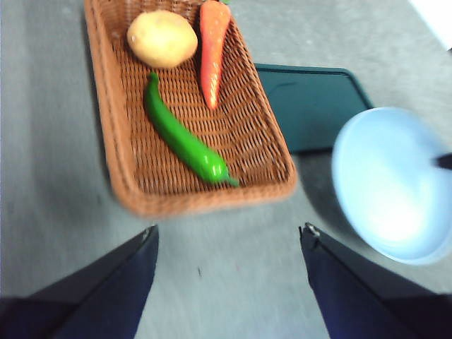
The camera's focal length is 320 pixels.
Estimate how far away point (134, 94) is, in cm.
38.7
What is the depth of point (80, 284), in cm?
8.4
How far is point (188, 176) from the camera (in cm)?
36.2
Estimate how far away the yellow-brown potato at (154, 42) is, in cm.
39.6
